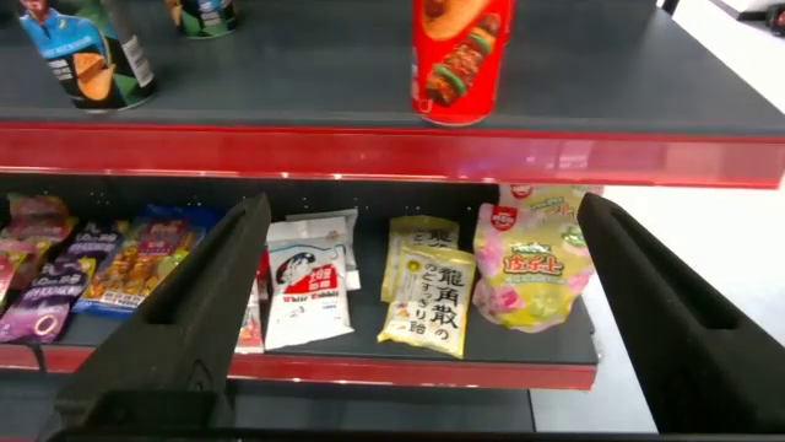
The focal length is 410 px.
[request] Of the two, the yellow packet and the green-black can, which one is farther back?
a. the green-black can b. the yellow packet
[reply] b
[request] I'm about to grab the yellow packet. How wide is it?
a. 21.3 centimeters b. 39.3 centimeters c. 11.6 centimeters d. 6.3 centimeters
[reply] c
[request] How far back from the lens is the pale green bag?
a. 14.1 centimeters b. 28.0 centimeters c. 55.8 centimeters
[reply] c
